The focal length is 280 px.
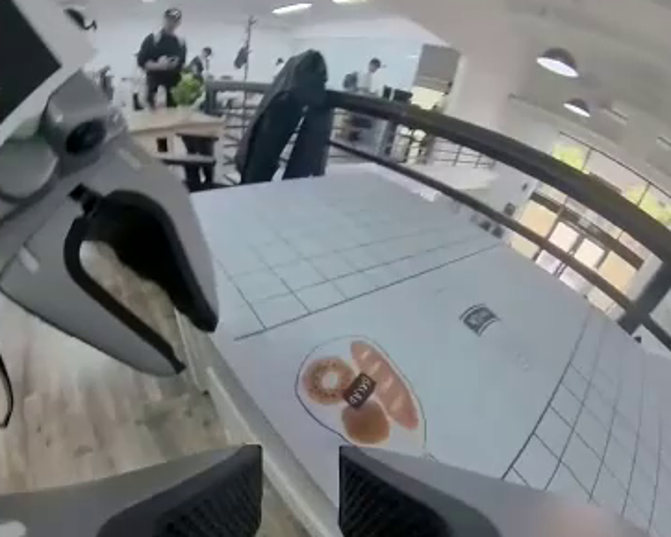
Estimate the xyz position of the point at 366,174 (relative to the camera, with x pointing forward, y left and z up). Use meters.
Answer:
(0.998, -0.112, 0.335)

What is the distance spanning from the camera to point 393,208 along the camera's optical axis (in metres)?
0.767

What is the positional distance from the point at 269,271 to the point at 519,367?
0.408m

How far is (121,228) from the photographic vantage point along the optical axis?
0.134 meters

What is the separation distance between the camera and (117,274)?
1.351 meters

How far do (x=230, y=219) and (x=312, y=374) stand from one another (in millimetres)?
391

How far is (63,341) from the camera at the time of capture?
2.996ft

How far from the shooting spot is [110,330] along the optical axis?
0.099m

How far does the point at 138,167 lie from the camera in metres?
0.121

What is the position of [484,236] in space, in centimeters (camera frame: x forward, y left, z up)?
(75.9, -41.8, 9.7)

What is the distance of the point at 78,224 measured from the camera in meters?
0.098

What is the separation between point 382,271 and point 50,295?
461 millimetres

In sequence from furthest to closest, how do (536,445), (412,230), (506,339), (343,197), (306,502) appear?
(343,197), (412,230), (506,339), (536,445), (306,502)

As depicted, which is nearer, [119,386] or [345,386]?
[345,386]

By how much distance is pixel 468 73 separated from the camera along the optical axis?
400.5cm

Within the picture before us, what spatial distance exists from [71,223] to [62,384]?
1283 millimetres

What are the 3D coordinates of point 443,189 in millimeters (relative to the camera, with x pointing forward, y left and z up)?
(975, -384, 282)

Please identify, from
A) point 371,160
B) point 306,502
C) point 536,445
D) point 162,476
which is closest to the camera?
point 162,476

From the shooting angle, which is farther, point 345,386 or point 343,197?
point 343,197

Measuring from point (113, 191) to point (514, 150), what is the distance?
0.950m

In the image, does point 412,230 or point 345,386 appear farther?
point 412,230

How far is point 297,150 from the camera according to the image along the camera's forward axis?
3.709 ft

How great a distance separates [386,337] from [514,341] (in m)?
0.231
